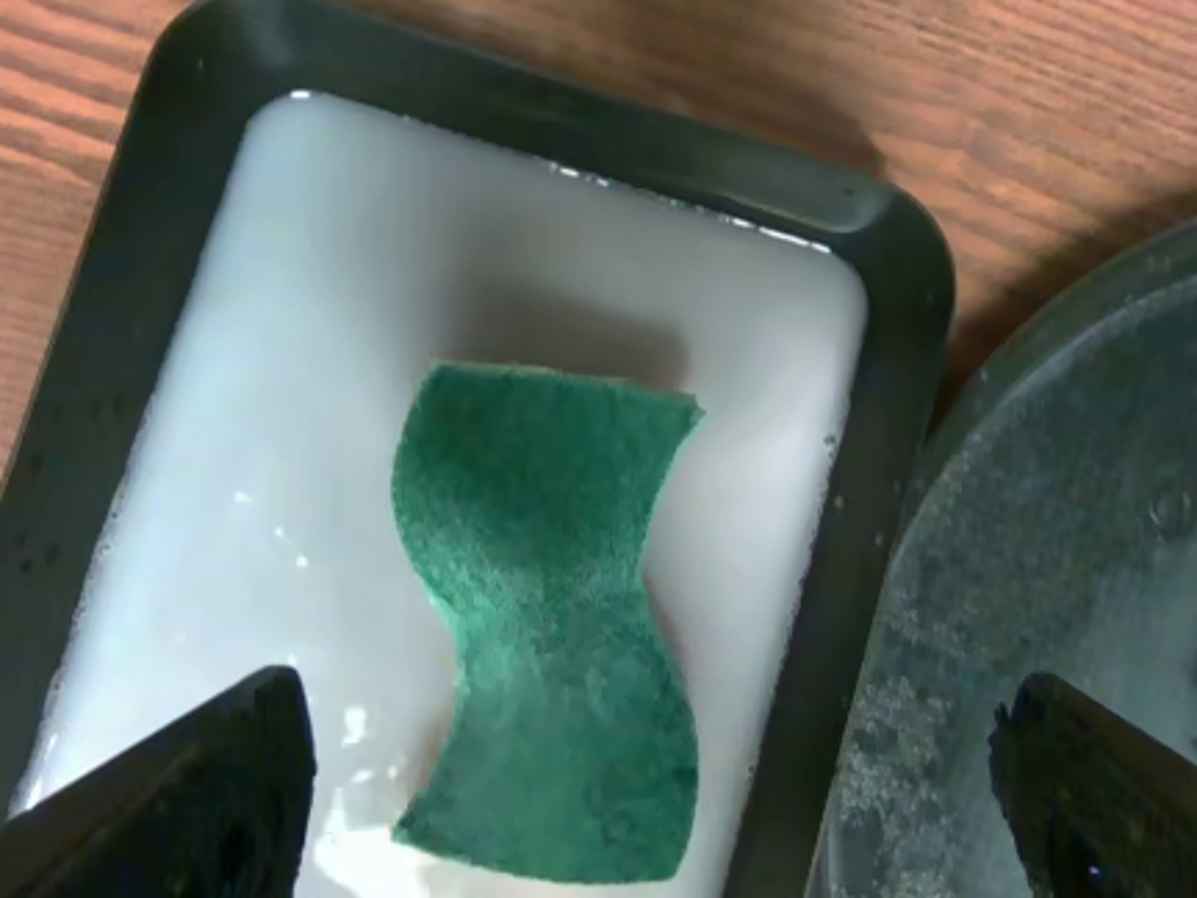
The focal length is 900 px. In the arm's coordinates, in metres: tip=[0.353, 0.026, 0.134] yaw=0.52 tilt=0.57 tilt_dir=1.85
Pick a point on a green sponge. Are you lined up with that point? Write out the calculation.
Green sponge: pixel (536, 450)
Where the gripper would land: (578, 594)
Error right in the image ≈ -0.010 m
Error up in the image ≈ 0.032 m
Image right, in the arm's axes = (cos(yaw), sin(yaw)) = (cos(0.52), sin(0.52)) = (0.868, 0.497)
Image up, in the arm's axes = (-sin(yaw), cos(yaw)) = (-0.497, 0.868)
Move = error right × image right + error up × image up = -0.010 × (0.868, 0.497) + 0.032 × (-0.497, 0.868) = (-0.025, 0.023) m
Target = tip + move = (0.353, 0.026) + (-0.025, 0.023) = (0.328, 0.049) m
Distance to move = √((-0.025)² + 0.023²) = 0.034 m
Lined up (within 0.02 m)? 0.034 ≥ 0.02, so no
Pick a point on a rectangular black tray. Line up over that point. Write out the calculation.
Rectangular black tray: pixel (259, 42)
Where the gripper would land: (578, 594)
Error right in the image ≈ -0.077 m
Error up in the image ≈ 0.126 m
Image right, in the arm's axes = (cos(yaw), sin(yaw)) = (cos(0.52), sin(0.52)) = (0.868, 0.497)
Image up, in the arm's axes = (-sin(yaw), cos(yaw)) = (-0.497, 0.868)
Move = error right × image right + error up × image up = -0.077 × (0.868, 0.497) + 0.126 × (-0.497, 0.868) = (-0.129, 0.071) m
Target = tip + move = (0.353, 0.026) + (-0.129, 0.071) = (0.224, 0.097) m
Distance to move = √((-0.129)² + 0.071²) = 0.147 m
Already lined up (within 0.02 m)? 0.147 ≥ 0.02, so no
